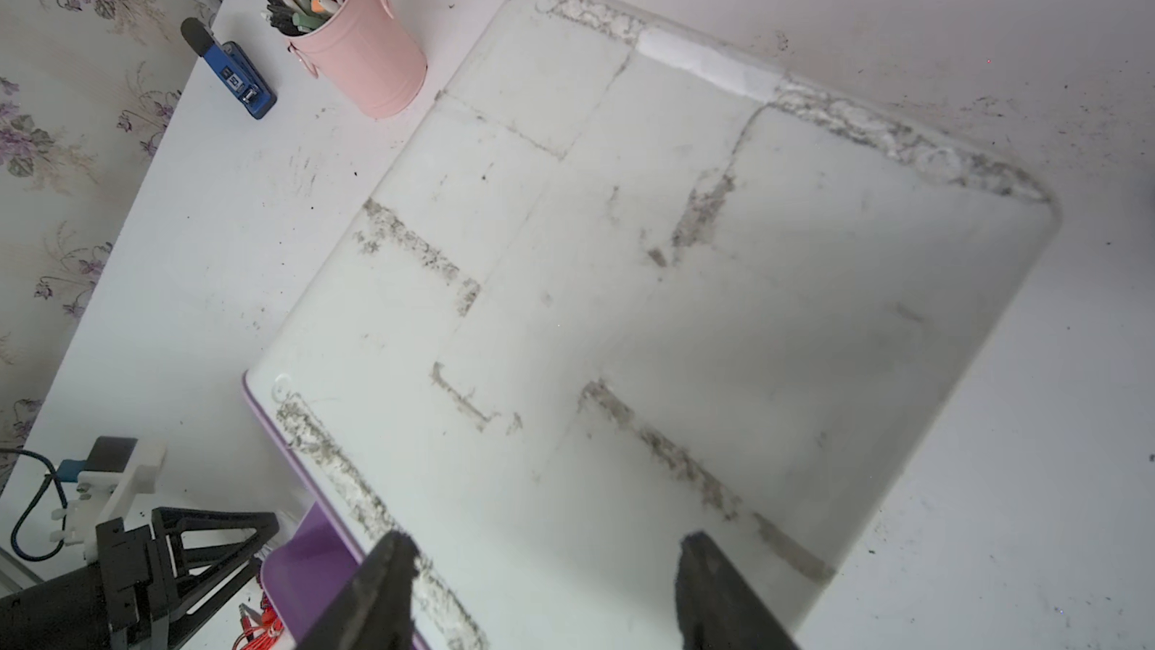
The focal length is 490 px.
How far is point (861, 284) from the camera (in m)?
0.121
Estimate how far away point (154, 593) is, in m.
0.303
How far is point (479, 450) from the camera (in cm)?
14.5
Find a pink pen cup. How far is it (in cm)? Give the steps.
Pixel: (358, 49)
Edges: (333, 16), (417, 94)
Apparent span = sqrt((417 - 333)^2 + (94 - 16)^2) = 115 px
True span ≈ 10.6 cm
Depth = focal length * true span / apparent span = 490 * 10.6 / 115 = 45.2 cm
